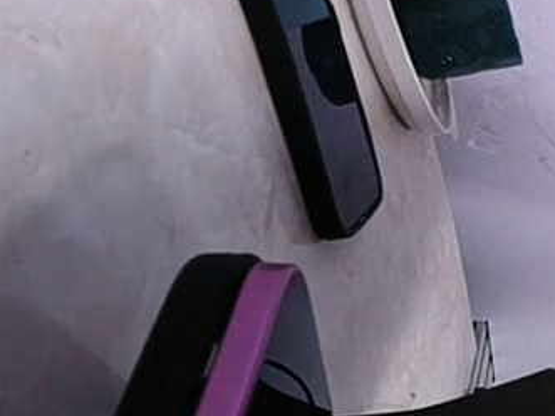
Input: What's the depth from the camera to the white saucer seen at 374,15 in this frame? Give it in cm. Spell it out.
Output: Thirty-five centimetres.
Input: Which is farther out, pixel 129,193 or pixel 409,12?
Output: Pixel 409,12.
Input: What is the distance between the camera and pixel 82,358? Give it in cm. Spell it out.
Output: Twelve centimetres.
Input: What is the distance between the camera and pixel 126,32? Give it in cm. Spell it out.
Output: Fifteen centimetres.
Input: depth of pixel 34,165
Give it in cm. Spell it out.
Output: Twelve centimetres.
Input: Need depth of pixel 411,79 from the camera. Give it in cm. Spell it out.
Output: Thirty-six centimetres.
